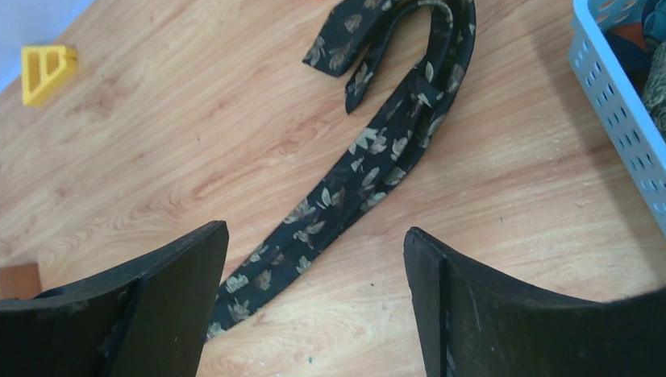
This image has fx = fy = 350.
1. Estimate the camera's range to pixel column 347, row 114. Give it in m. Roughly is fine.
~0.33 m
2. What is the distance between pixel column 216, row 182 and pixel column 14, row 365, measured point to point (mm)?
~350 mm
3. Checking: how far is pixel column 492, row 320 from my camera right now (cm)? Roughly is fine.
~7 cm
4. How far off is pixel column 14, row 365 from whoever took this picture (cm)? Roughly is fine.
~5 cm
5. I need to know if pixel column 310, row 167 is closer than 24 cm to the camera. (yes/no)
no
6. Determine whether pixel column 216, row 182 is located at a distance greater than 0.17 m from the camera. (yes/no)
yes
